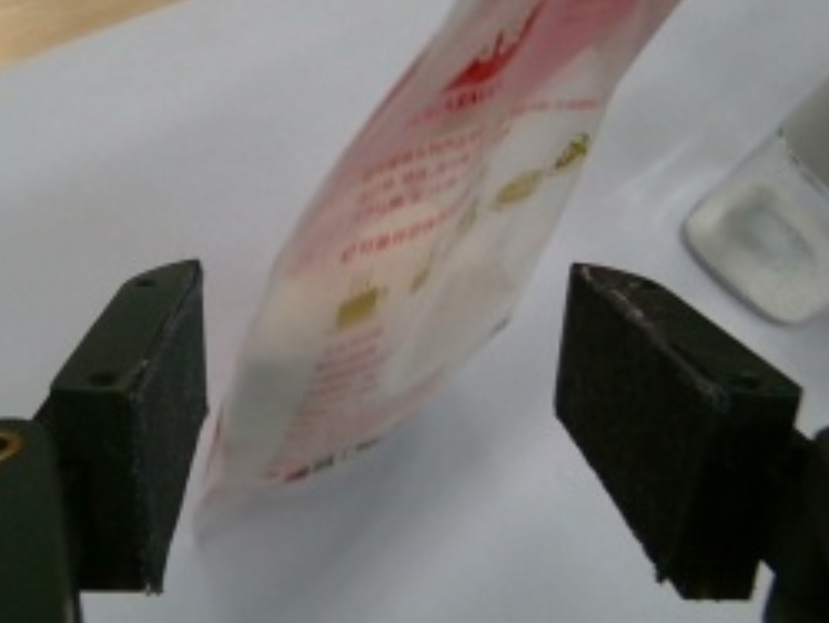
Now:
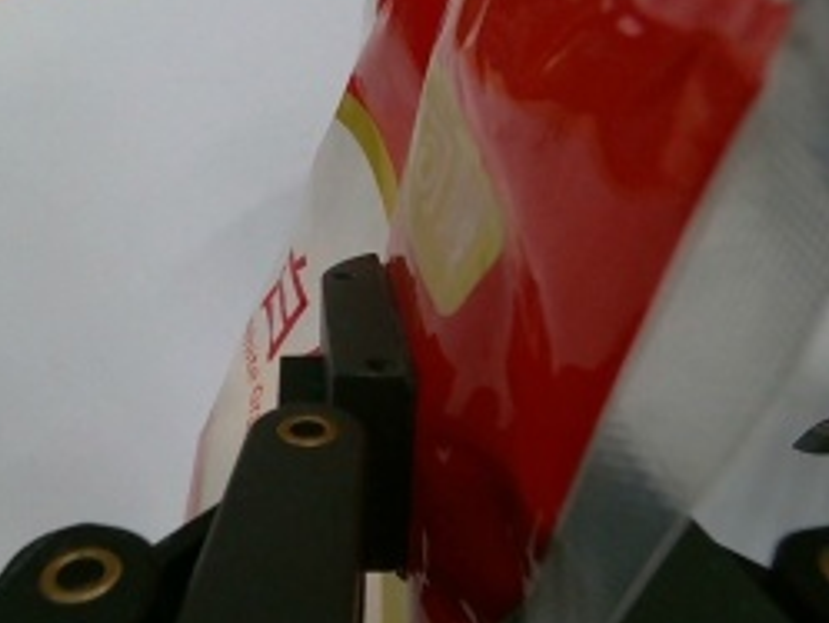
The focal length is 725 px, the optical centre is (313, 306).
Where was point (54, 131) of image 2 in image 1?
[390, 63]
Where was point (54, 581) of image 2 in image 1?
on the gripper
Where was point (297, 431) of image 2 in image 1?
on the gripper
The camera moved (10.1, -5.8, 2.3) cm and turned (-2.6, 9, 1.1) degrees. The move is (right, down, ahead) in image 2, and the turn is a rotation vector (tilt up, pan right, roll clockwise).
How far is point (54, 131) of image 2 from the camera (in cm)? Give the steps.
Same point in image 1: (390, 63)
Lens distortion: small
Corrected for the turn = (390, 63) rotated by (2.6, -9, -1.1) degrees = (271, 26)
Disparity in x = 271 - 54 = 217 px
Pixels from centre = 271 - 313 = -42 px
Depth = (focal length · move right - pixels from centre · move ahead) / disparity = (725 · 10.1 - (-42) · 2.3) / 217 = (7322.5 - (-96.6)) / 217 = 7419.1 / 217 = 34.2 cm
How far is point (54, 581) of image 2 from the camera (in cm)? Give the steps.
Same point in image 1: it moves with the camera, so can't triangulate
Estimated depth ≈ 5.8 cm
